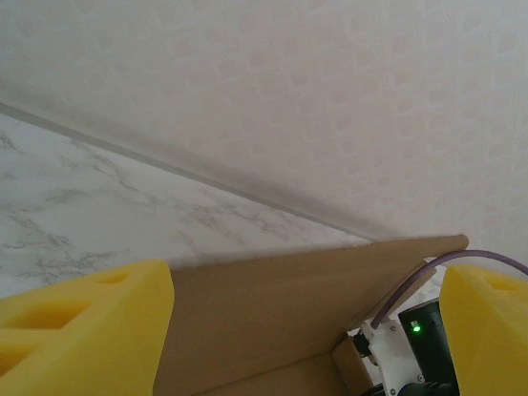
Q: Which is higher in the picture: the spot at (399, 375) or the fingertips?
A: The fingertips.
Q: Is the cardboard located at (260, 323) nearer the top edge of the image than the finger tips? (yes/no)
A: No.
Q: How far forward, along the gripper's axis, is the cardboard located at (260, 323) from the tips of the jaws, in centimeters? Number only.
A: 13.3
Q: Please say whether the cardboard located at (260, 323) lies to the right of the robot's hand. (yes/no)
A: No.
